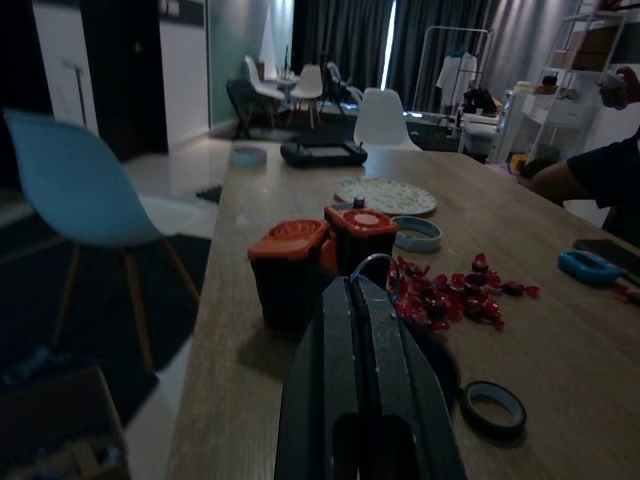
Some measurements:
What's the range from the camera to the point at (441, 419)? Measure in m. 0.066 m
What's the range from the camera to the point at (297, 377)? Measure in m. 0.074 m
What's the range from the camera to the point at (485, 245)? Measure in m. 0.609 m
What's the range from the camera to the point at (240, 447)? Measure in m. 0.275 m
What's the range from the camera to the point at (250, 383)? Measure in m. 0.327 m
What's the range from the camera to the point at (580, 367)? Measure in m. 0.380 m
